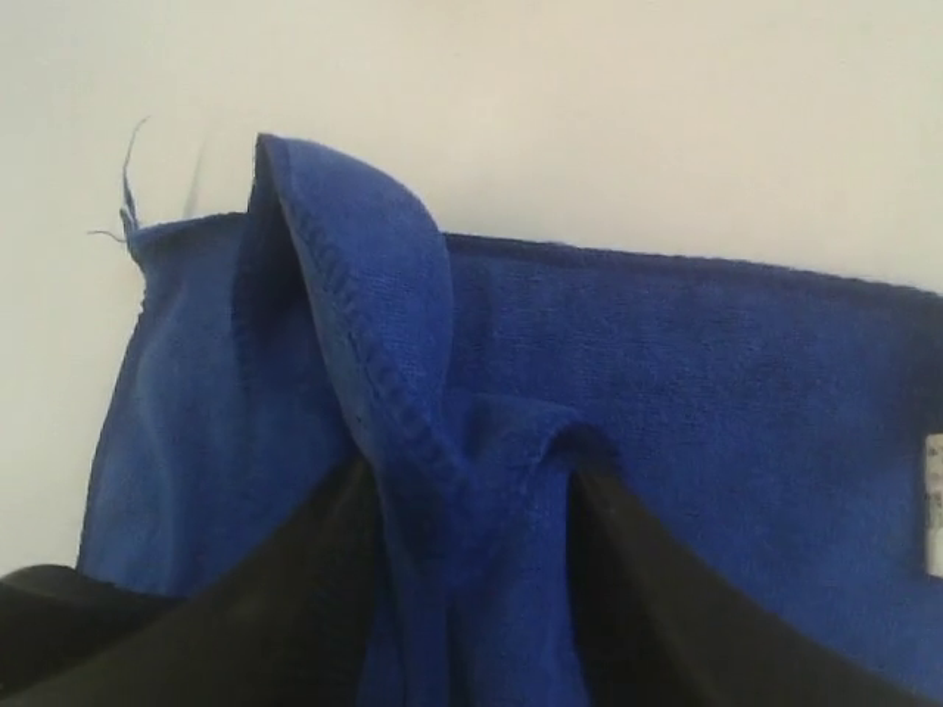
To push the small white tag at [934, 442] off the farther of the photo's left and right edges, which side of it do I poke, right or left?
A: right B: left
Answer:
A
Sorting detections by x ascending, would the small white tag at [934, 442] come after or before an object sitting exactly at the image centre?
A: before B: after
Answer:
B
